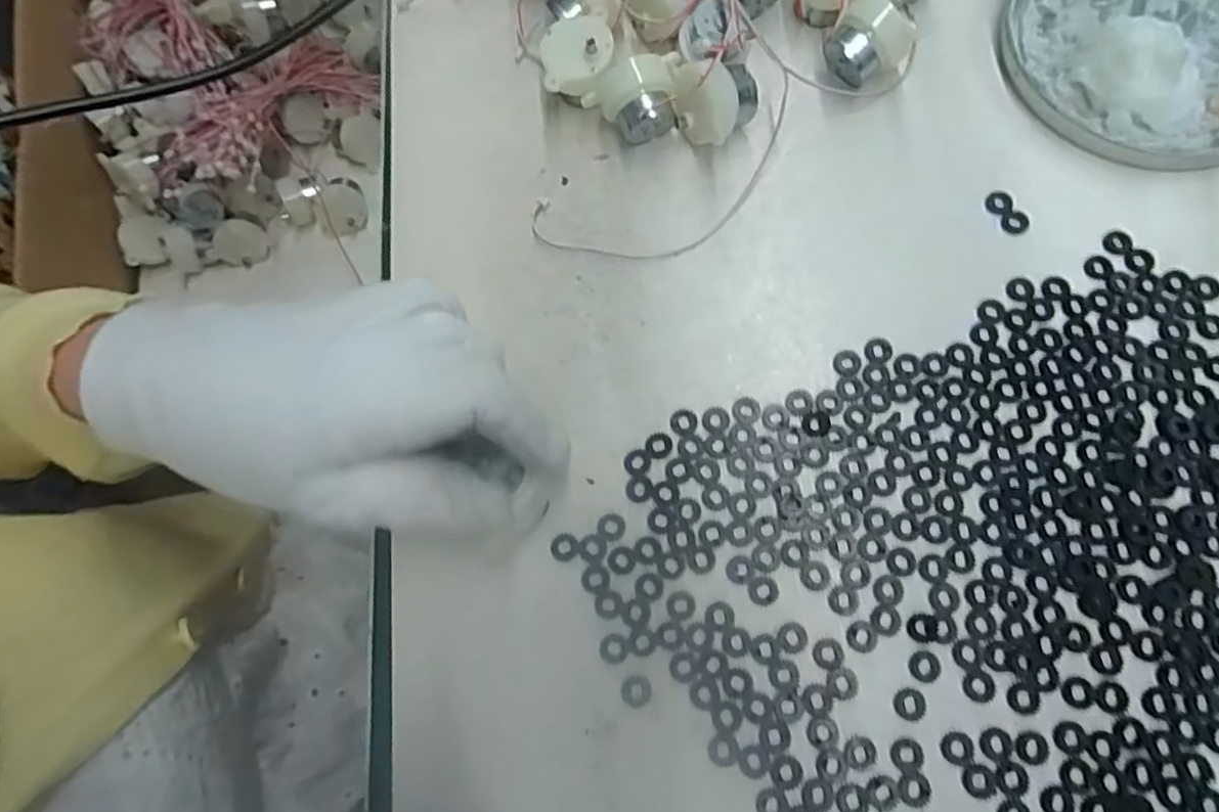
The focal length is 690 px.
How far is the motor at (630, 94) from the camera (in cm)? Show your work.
Edge pixels: (634, 55), (634, 145)
Physical size ~ 3.9 cm
Size in the image = 145 - 55 = 90 px
Distance = focal length * physical size / size in the image = 690 * 3.9 / 90 = 29.9 cm
